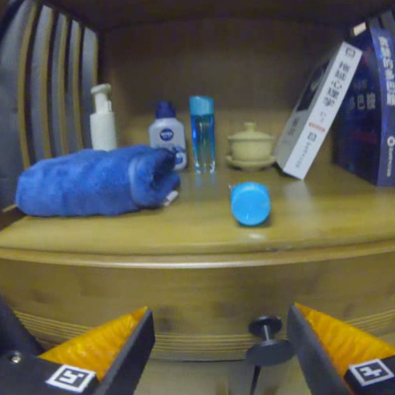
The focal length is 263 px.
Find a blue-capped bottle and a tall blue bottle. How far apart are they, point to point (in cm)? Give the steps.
Blue-capped bottle: at (251, 203), depth ≈ 19.6 cm
Tall blue bottle: at (203, 132), depth ≈ 40.0 cm
Offset across the image ≈ 14.8 cm
Depth offset = 40.0 − 19.6 = 20.4 cm
Distance = √(offset across the image² + depth offset²) = √(14.8² + 20.4²) = 25.2 cm
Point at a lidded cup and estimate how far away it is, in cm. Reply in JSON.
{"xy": [251, 146], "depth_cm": 39.2}
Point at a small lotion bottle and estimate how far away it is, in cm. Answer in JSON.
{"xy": [166, 132], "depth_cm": 40.8}
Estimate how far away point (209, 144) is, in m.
0.413
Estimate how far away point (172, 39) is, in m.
0.401
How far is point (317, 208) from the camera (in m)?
0.244
